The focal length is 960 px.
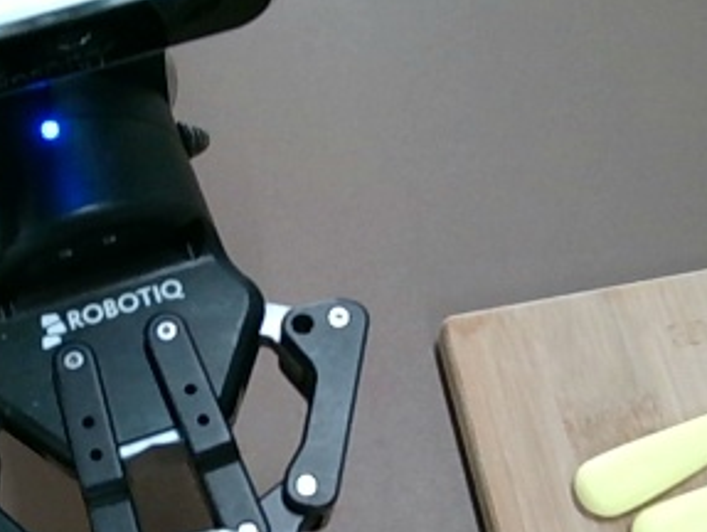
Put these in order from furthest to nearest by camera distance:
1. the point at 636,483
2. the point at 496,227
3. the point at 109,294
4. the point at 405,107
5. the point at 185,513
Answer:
1. the point at 405,107
2. the point at 496,227
3. the point at 636,483
4. the point at 109,294
5. the point at 185,513

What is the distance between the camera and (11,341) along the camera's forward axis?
0.239 metres

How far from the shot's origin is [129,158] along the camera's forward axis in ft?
0.796

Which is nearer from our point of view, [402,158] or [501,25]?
[402,158]

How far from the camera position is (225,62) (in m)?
0.484

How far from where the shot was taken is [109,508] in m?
0.216

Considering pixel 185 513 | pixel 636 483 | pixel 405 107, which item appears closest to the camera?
pixel 185 513

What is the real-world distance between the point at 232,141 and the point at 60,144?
0.738 feet

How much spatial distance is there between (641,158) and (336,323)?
9.88 inches

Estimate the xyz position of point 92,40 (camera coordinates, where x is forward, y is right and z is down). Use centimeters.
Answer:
(21.6, -5.9, -5.1)

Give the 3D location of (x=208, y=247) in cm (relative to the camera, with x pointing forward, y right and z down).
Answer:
(25.6, -3.9, -0.5)

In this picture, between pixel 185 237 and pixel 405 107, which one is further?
pixel 405 107

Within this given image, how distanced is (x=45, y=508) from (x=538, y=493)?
0.195 metres

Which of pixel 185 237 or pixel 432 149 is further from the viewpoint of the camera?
pixel 432 149

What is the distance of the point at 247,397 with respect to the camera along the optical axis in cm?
39.6

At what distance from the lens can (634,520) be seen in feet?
1.153

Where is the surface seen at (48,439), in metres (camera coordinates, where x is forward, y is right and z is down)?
(0.228, -0.076, 0.043)

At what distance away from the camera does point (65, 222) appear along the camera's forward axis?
233 mm

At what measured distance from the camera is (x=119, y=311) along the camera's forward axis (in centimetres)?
24.4

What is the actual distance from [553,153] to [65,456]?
11.68 inches

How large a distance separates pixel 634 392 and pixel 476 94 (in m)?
0.166

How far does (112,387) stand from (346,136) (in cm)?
25.2

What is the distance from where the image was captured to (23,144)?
237 millimetres
